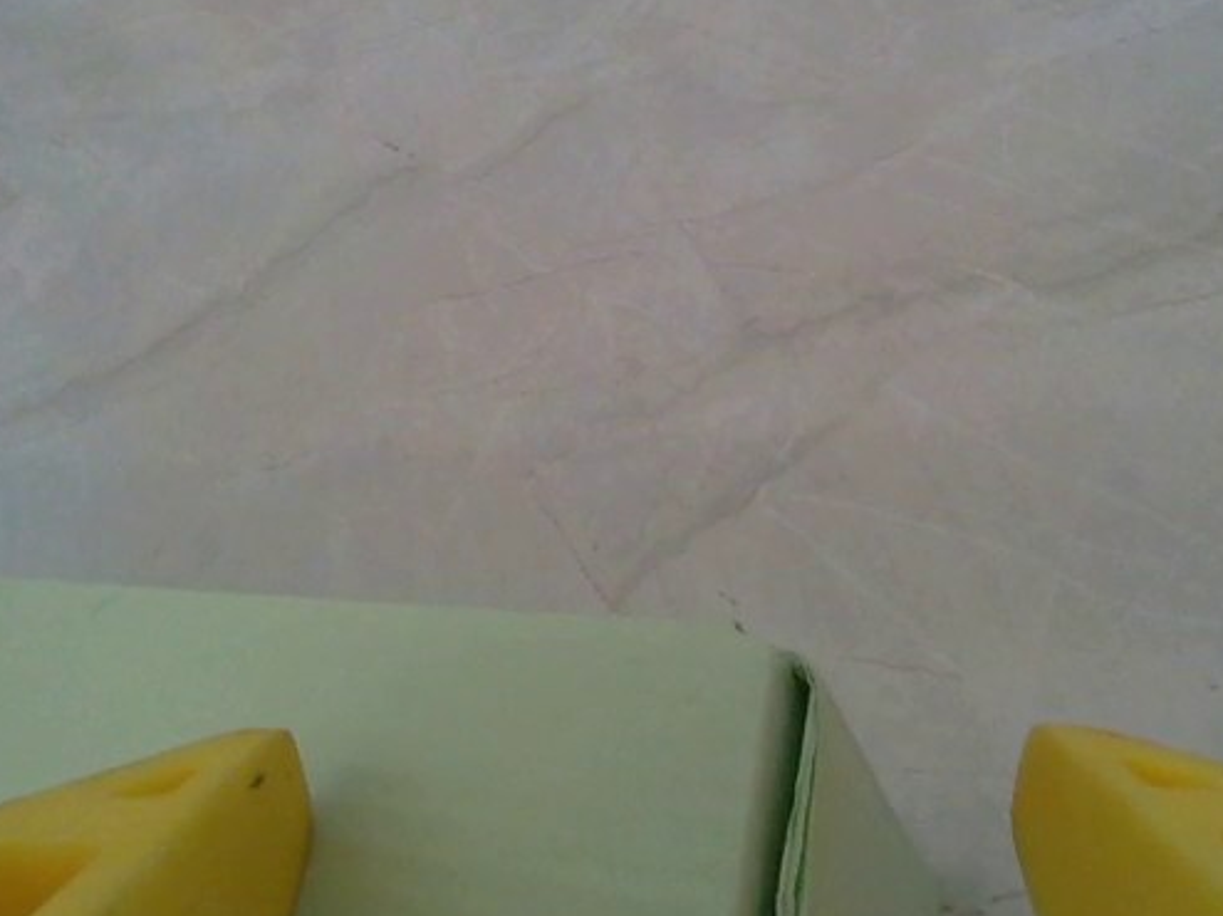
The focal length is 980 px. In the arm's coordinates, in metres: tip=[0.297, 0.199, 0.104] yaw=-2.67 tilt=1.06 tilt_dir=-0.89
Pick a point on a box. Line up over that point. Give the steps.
Box: at (575, 808)
Where the gripper would land: (660, 781)
Gap right in the picture ≈ -0.005 m
Gap up in the picture ≈ -0.004 m
Picture right, in the arm's axes = (cos(yaw), sin(yaw)) = (cos(-2.67), sin(-2.67)) = (-0.891, -0.454)
Picture up, in the arm's axes = (-sin(yaw), cos(yaw)) = (0.454, -0.891)
Move = gap right × picture right + gap up × picture up = -0.005 × (-0.891, -0.454) + (-0.004) × (0.454, -0.891) = (0.003, 0.006) m
Target = tip + move = (0.297, 0.199) + (0.003, 0.006) = (0.300, 0.205) m
Length of the move = √(0.003² + 0.006²) = 0.007 m
Lined up already (within 0.02 m)? 0.007 < 0.02, so yes
